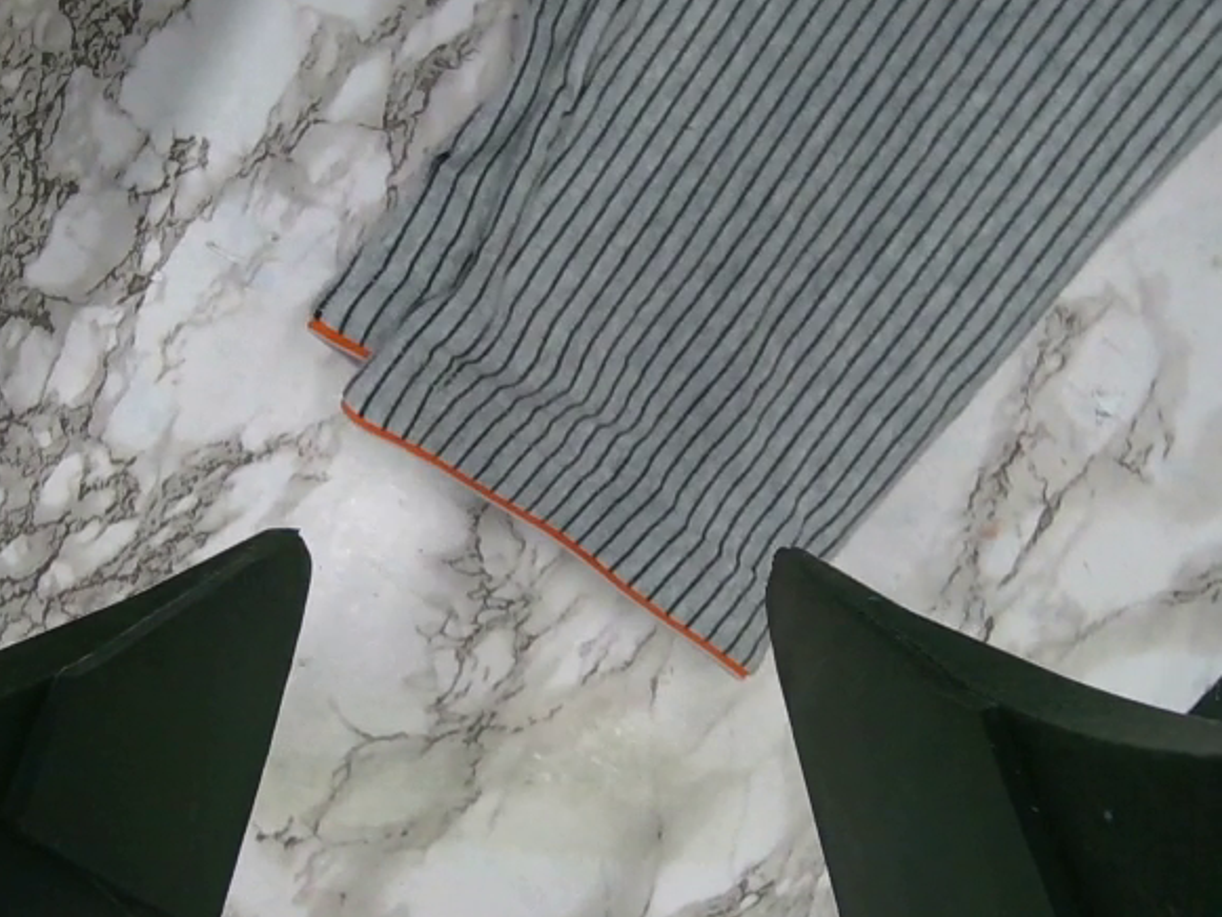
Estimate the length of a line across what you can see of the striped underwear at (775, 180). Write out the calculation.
True span ≈ 17.2 cm
Endpoints: (524, 14), (1017, 340)
Apparent span = √((1017 − 524)² + (340 − 14)²) = 591 px
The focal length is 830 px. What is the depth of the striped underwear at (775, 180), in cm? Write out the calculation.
Depth = focal length × true span / apparent span = 830 × 17.2 / 591 = 24.2 cm
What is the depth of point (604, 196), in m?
0.239
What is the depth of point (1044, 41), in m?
0.228
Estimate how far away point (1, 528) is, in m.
0.262
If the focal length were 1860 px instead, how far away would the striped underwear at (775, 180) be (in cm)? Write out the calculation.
Depth = focal length × true span / apparent span = 1860 × 17.2 / 591 = 54.1 cm
